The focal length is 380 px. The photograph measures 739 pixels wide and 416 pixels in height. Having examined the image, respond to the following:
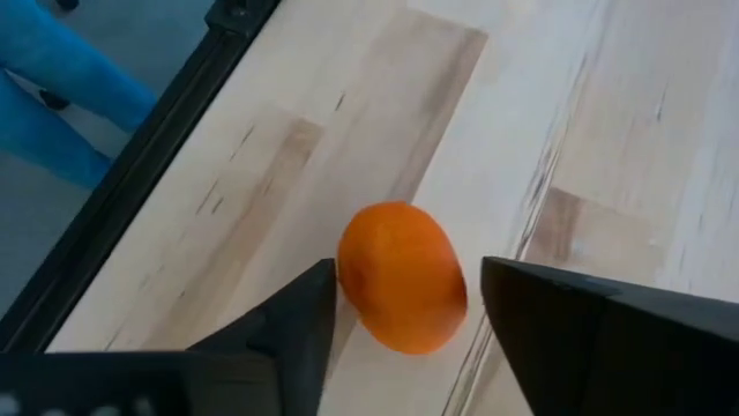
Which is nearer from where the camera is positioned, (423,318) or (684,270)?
(423,318)

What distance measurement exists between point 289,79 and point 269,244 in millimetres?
72

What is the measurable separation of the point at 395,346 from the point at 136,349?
3.64 inches

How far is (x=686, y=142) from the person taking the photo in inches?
5.56

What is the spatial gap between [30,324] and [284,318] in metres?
0.126

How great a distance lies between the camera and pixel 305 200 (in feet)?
0.466

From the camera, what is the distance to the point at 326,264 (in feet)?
0.326

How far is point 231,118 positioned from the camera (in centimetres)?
15.4

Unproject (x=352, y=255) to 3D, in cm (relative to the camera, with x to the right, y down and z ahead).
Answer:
(-0.7, 1.3, 10.2)

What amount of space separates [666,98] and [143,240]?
21.1 centimetres

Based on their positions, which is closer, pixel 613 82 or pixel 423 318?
pixel 423 318

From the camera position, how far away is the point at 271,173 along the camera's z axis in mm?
146

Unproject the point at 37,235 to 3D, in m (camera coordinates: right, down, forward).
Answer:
(-0.860, 0.066, 0.938)

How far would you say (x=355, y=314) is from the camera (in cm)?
12.9

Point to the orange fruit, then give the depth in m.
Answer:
(403, 277), 0.099 m

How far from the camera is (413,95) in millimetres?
154

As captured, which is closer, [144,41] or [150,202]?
[150,202]

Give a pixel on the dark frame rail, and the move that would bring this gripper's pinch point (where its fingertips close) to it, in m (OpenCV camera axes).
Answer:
(140,173), offset (-0.104, -0.032, 0.037)

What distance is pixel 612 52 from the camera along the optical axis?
0.155 meters
